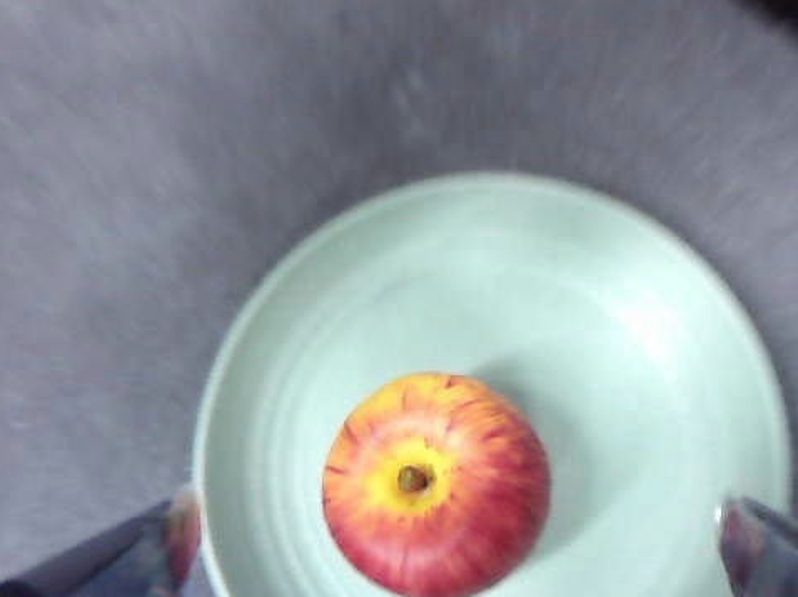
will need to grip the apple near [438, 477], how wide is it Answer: About 2.5 inches, judging by the image.
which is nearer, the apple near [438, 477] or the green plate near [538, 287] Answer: The apple, I think.
